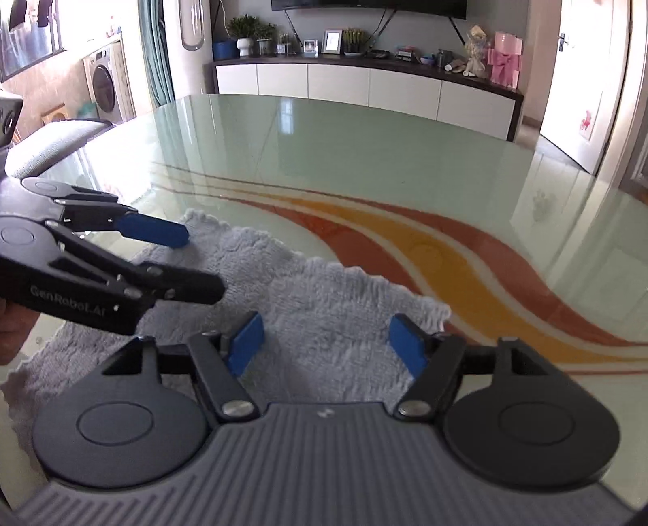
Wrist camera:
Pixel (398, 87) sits 1317 mm from the camera.
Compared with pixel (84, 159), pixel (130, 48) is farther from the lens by 1189 mm.
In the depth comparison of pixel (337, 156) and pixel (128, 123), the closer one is pixel (337, 156).
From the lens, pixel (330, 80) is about 1460 mm away.
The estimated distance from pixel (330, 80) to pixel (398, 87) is 381 mm.
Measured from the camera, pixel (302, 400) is 135 mm away.
